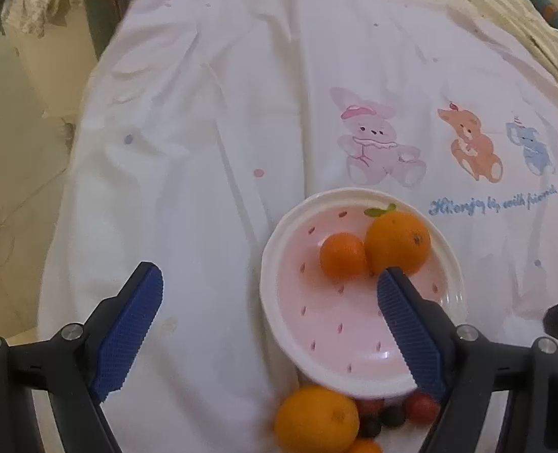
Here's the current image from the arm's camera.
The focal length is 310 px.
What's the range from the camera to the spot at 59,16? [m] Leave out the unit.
0.447
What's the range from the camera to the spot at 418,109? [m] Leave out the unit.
0.394
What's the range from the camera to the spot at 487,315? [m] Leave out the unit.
0.271
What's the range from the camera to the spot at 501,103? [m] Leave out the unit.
0.443
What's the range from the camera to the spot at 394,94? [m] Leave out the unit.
0.403
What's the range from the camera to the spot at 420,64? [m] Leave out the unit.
0.450
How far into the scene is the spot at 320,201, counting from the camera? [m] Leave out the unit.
0.294
